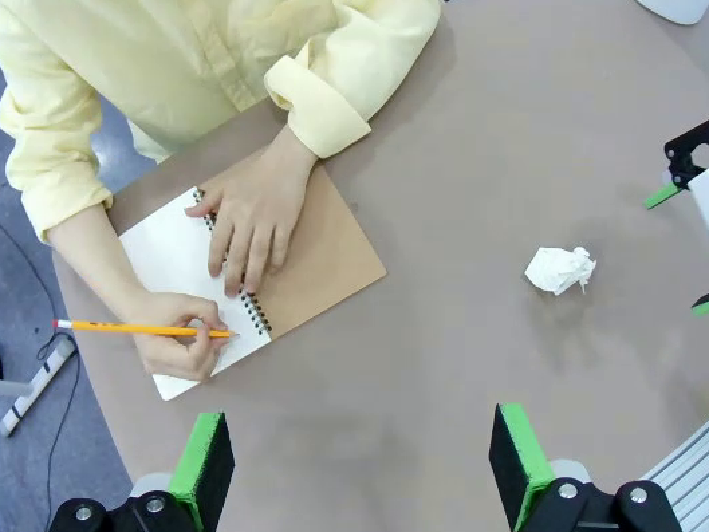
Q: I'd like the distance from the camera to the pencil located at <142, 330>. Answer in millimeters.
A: 450 mm
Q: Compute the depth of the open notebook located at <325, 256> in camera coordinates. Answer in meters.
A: 0.510 m
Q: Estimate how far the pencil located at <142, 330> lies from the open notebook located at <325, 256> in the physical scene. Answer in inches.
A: 8.0 in
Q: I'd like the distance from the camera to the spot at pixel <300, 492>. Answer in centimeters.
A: 45.5 cm
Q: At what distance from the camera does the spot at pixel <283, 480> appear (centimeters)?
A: 46.1 cm
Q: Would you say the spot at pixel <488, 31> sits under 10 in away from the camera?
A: No
